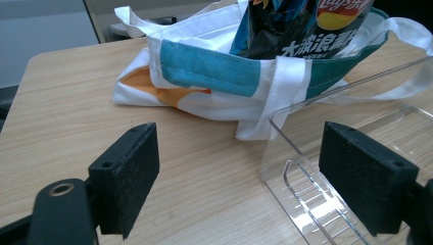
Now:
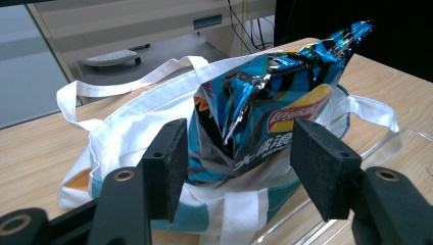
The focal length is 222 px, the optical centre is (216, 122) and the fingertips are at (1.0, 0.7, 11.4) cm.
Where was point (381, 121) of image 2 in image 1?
[418, 43]
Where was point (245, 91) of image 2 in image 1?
out of view
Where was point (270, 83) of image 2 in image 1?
out of view
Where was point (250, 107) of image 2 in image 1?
out of view
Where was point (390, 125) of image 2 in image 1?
[427, 48]
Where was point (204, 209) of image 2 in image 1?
[258, 64]
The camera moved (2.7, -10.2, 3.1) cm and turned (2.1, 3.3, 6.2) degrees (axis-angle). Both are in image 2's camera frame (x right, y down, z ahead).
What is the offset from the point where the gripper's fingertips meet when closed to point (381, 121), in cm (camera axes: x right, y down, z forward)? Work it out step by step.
Match in image 1: (418, 43)
Lens distortion: small
Without the rotation = (418, 43) rotated by (-2.1, -3.3, -6.2) degrees = (385, 36)
Disparity in y = 36 - 121 = -85 px
Pixels from centre = 36 - 122 = -86 px
Depth = (focal length × move down - pixels from centre × move ahead) / disparity = (222 × (-10.2) - (-86) × 3.1) / (-85) = (-2264.4 - (-266.6)) / (-85) = -1997.8 / (-85) = 23.5 cm
Right of the camera = (x - centre x) × depth / focal length = (381 - 216) × 23.5 / 222 = 17.5 cm
Down from the camera = (y - centre y) × depth / focal length = (121 - 122) × 23.5 / 222 = -0.1 cm
From the fingertips = (right, down, depth) - fingertips = (17.5, -0.1, 23.5) - (1.0, 0.7, 11.4) = (16.5, -0.8, 12.1) cm
Between the fingers? no
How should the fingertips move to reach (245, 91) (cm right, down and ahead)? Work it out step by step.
Match in image 1: out of view, so can't triangulate
Estimated depth ≈ 14.2 cm
Right of the camera = (x - centre x) × depth / focal length = (245 - 216) × 14.2 / 222 = 1.9 cm
Down from the camera = (y - centre y) × depth / focal length = (91 - 122) × 14.2 / 222 = -2.0 cm
From the fingertips = (right, down, depth) - fingertips = (1.9, -2.0, 14.2) - (1.0, 0.7, 11.4) = (0.9, -2.7, 2.8) cm
Between the fingers? no
